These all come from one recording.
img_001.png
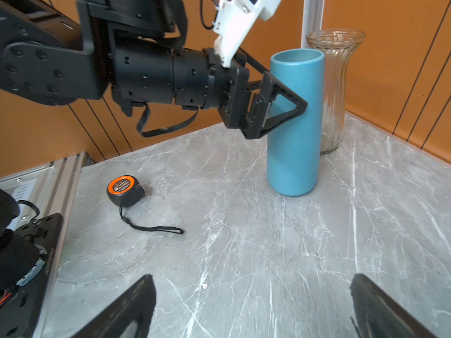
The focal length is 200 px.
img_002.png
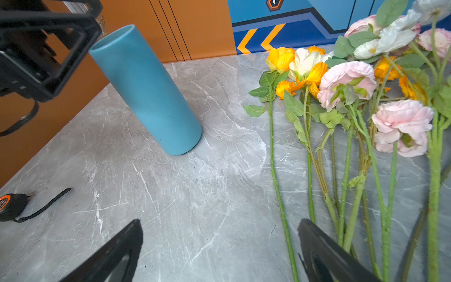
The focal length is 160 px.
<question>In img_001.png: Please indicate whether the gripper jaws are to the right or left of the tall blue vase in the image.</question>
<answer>left</answer>
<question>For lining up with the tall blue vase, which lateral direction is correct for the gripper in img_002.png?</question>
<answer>left</answer>
